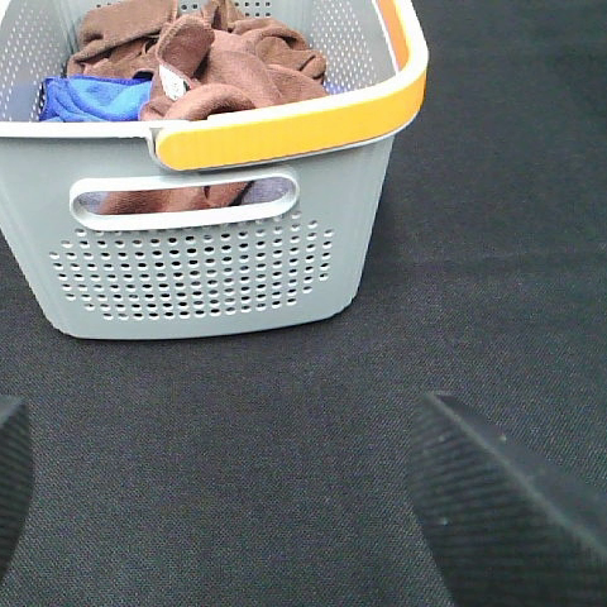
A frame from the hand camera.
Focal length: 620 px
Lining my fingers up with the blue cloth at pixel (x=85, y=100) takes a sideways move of 10 centimetres to the left.
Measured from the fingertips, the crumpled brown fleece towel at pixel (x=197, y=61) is 41 centimetres away.
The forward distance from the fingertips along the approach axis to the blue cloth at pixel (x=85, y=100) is 42 centimetres.
